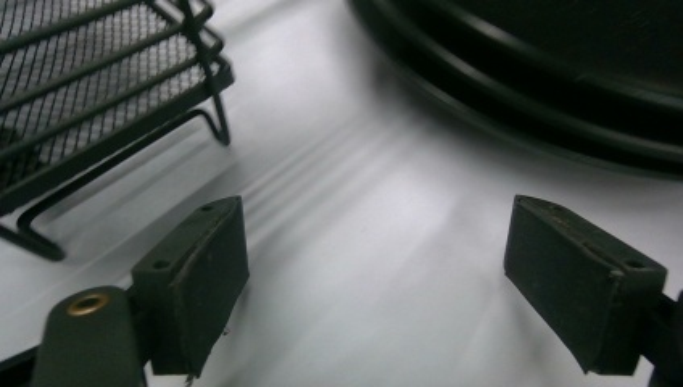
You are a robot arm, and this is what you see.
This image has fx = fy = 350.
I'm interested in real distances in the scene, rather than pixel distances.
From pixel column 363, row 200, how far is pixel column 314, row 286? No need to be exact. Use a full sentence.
In the real scene, pixel column 363, row 200 and pixel column 314, row 286 are separated by 33 mm, point to point.
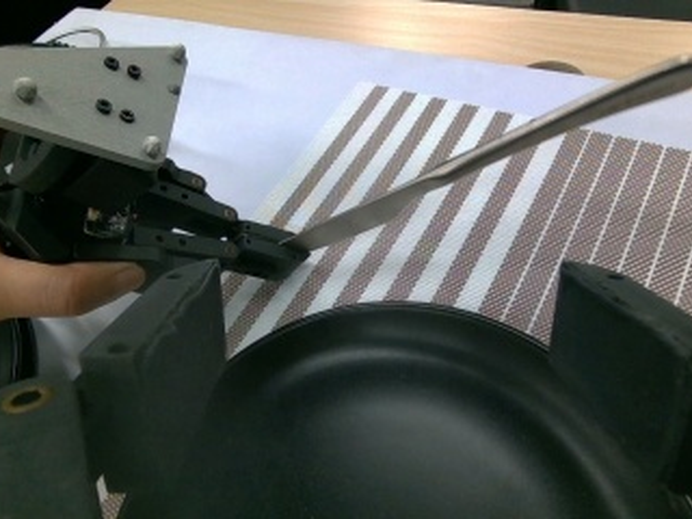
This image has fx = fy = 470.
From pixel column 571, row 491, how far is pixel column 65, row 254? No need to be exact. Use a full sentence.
In the real scene, pixel column 571, row 491 and pixel column 65, row 254 are separated by 205 mm, point to point.
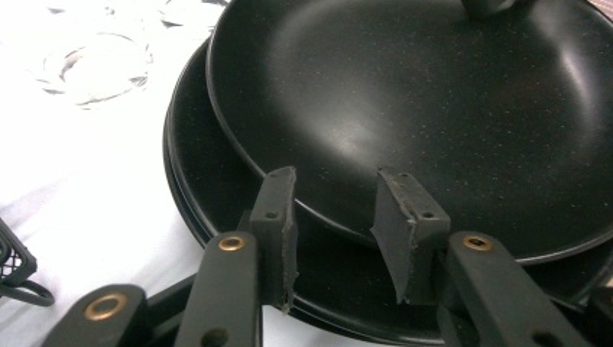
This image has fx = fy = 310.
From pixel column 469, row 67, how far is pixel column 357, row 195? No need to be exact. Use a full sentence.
In the real scene, pixel column 469, row 67 and pixel column 357, row 195 are separated by 124 mm, point to point.
